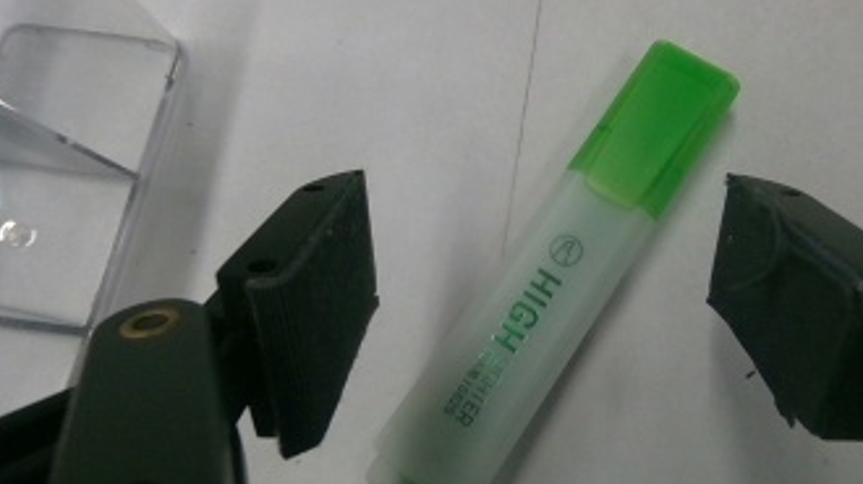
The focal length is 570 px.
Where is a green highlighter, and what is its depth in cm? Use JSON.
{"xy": [555, 273], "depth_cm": 12.5}
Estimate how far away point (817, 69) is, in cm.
14.4
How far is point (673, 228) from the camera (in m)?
0.139
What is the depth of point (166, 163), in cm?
15.7
